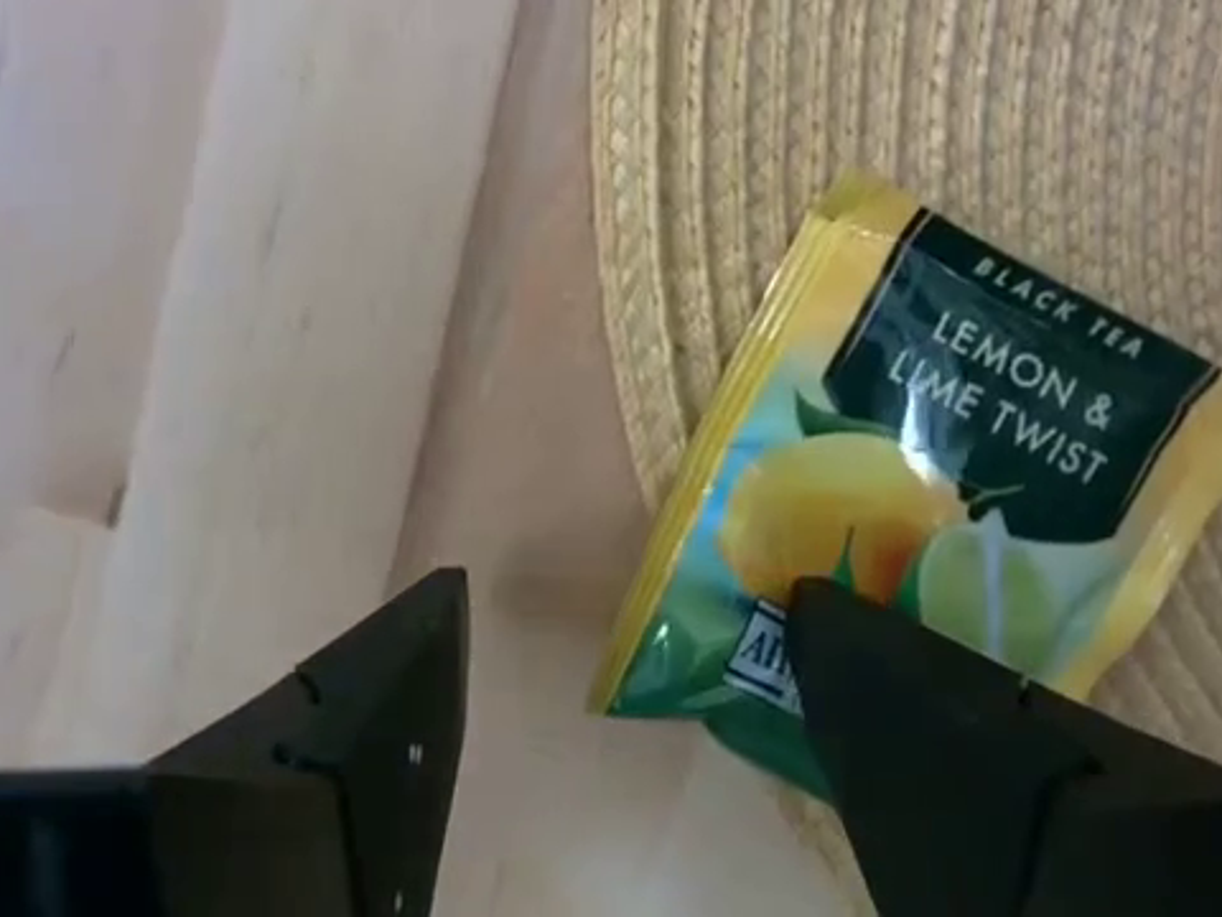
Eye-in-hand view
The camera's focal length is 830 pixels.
Would rotating the camera to the left push the yellow-green tea sachet at x=971, y=449 further from the centre of view?
=> Yes
Pushing the yellow-green tea sachet at x=971, y=449 from its right side in the image, would it travel toward the middle or the edge of the photo?
=> The middle
